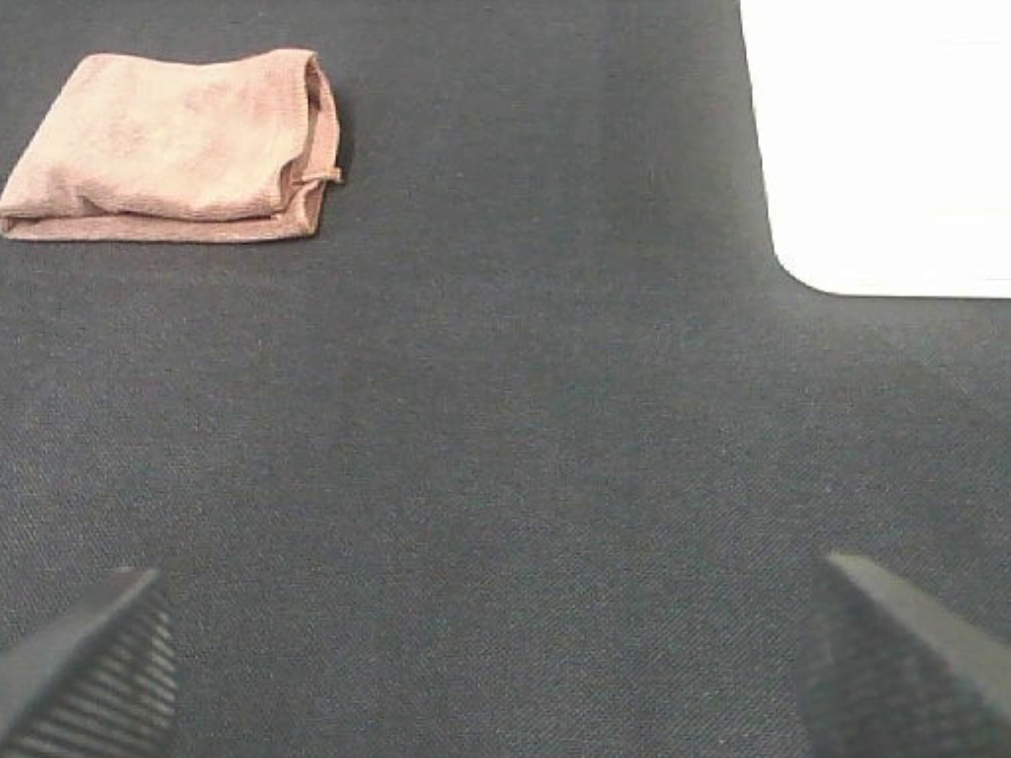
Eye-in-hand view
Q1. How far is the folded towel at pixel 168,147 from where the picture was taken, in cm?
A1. Looks like 53.1 cm.

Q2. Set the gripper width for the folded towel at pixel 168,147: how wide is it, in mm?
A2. The folded towel at pixel 168,147: about 165 mm.

